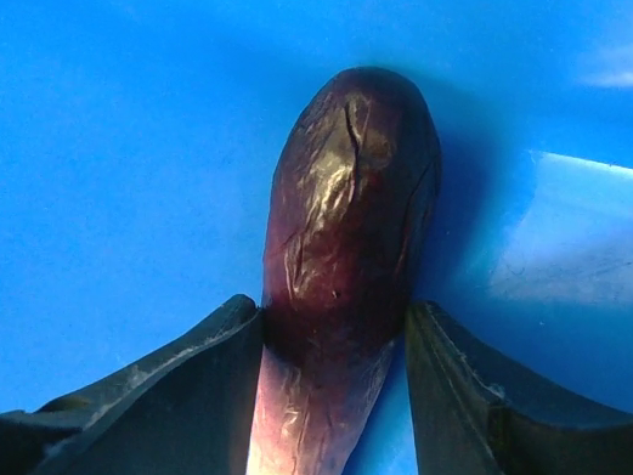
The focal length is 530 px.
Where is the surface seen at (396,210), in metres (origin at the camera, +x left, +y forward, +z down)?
(-0.018, 0.117, -0.006)

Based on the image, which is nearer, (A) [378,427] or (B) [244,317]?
(B) [244,317]

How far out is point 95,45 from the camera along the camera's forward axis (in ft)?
0.364

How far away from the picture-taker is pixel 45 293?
0.123 meters

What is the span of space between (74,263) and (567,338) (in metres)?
0.118

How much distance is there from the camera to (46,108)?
11.0 cm

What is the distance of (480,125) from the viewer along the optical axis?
0.132 meters

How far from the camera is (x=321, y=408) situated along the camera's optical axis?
0.459 ft

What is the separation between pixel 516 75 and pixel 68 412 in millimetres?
99

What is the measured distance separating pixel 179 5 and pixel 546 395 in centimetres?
10.3

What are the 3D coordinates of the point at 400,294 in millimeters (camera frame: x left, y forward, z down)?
(-21, 129, 14)

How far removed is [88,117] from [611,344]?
0.418 feet

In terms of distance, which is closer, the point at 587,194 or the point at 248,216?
the point at 587,194

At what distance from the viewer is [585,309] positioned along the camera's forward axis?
12.0 cm

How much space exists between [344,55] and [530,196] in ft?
0.191

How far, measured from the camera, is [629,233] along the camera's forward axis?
0.114m

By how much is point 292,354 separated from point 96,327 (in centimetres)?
4.9

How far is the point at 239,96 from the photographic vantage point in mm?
133

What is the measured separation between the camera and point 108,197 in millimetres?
124

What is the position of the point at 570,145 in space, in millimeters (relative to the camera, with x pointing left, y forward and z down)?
(-60, 121, -22)

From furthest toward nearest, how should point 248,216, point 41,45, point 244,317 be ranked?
1. point 248,216
2. point 244,317
3. point 41,45

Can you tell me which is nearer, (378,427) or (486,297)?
(486,297)

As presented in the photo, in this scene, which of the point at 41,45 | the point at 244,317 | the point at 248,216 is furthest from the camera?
the point at 248,216
